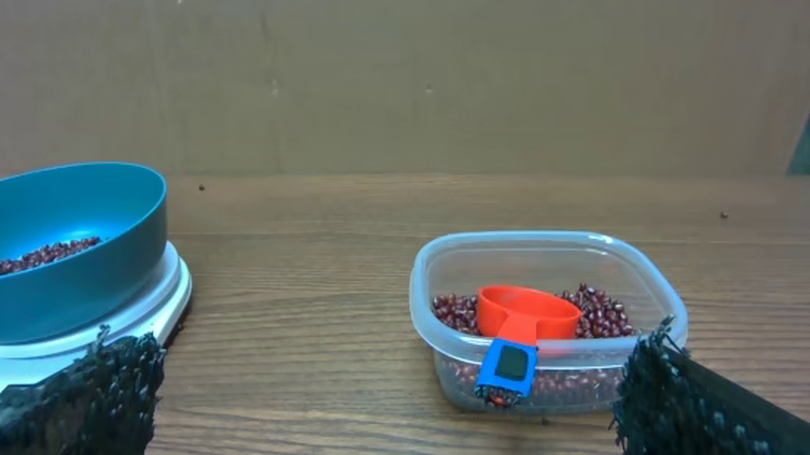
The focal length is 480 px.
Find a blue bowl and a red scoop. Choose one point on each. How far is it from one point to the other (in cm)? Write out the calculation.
Blue bowl: at (74, 202), depth ≈ 40.4 cm
Red scoop: at (510, 320), depth ≈ 26.8 cm
Gap in the image plane ≈ 34.4 cm
Depth gap = 40.4 − 26.8 = 13.6 cm
Distance = √(gap in the image plane² + depth gap²) = √(34.4² + 13.6²) = 37.0 cm
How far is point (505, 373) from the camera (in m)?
0.21
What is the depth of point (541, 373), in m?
0.26
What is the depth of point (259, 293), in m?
0.41
